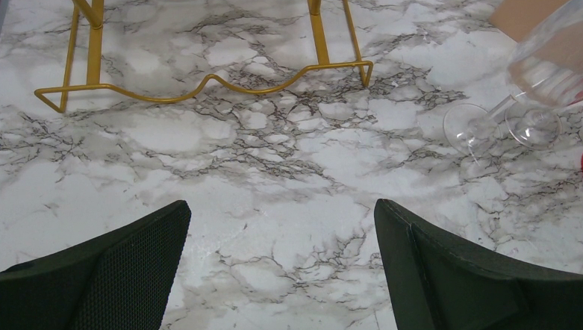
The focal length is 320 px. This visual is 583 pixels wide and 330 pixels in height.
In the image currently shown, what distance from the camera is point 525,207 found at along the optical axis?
0.343 meters

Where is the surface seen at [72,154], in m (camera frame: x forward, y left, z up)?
(0.337, 0.227, 0.011)

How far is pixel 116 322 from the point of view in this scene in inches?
3.49

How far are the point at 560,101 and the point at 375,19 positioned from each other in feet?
0.802

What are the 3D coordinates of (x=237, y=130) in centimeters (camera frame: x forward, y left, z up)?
(35.6, 5.9, 3.8)

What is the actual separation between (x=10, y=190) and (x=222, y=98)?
22.9 centimetres

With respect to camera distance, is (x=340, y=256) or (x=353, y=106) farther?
(x=353, y=106)

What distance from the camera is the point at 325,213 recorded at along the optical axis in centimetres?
33.0

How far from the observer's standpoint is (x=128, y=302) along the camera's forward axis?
0.311 ft

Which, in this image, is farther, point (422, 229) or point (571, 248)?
point (571, 248)

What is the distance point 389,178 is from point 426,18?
9.30 inches

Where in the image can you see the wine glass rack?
(317, 27)

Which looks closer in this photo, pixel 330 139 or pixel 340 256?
pixel 340 256

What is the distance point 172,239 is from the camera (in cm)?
12.8

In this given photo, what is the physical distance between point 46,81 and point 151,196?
186 millimetres

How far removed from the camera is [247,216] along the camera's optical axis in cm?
32.5

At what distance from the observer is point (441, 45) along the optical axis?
1.348 feet

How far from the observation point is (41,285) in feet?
0.206
